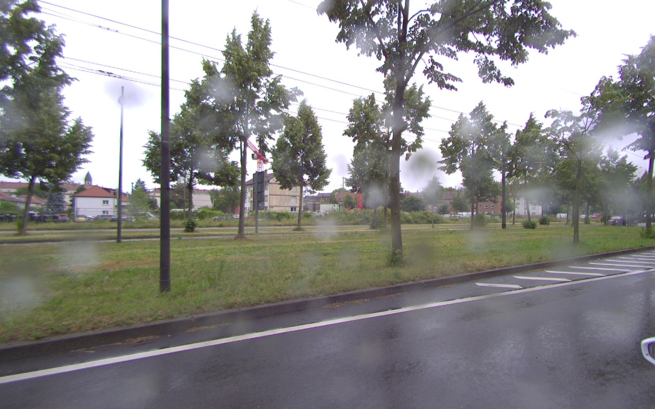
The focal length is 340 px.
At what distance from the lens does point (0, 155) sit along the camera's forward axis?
21473 mm

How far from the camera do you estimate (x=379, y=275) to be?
7.23 metres

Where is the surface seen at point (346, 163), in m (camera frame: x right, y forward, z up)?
(2.14, 38.41, 4.43)

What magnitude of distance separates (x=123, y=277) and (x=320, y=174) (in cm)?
2690

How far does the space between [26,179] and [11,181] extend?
80 cm

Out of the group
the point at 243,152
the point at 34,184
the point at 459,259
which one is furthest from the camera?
the point at 34,184

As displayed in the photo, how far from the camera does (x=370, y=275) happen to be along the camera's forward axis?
23.9ft

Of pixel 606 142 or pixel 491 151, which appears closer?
pixel 491 151

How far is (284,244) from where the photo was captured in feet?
50.1

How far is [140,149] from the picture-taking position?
85.0 feet

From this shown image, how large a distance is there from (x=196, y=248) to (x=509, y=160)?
31728 millimetres

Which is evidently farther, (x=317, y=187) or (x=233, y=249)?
(x=317, y=187)

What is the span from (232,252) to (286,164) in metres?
21.0

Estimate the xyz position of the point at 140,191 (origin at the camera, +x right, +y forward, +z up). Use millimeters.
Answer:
(-27647, 50363, 1887)

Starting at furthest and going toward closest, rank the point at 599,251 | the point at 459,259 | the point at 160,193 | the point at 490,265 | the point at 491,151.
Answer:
the point at 491,151 → the point at 599,251 → the point at 459,259 → the point at 490,265 → the point at 160,193

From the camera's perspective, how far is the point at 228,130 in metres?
16.0

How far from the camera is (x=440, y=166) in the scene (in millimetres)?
28923

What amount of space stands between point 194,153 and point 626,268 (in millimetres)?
25374

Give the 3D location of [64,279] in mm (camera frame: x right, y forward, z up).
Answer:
(-5608, 7236, -1527)

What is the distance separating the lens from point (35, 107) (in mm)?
13530

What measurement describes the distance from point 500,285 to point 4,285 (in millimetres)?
9917

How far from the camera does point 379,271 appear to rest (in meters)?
7.53

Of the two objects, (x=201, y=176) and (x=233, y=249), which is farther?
(x=201, y=176)
